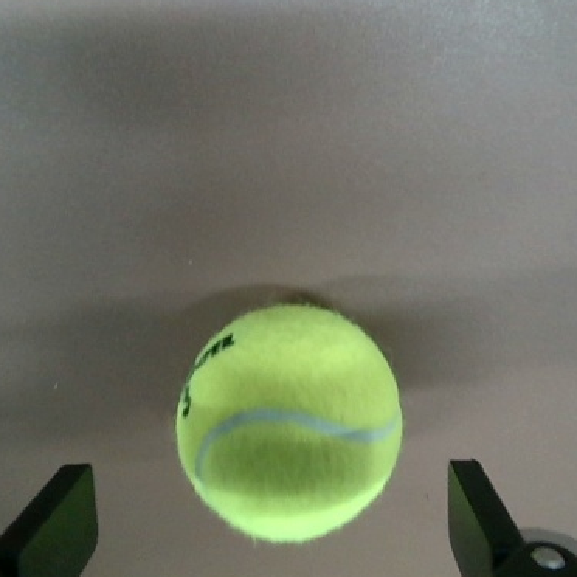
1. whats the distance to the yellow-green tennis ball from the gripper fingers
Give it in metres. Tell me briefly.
I'd put it at 0.02 m.
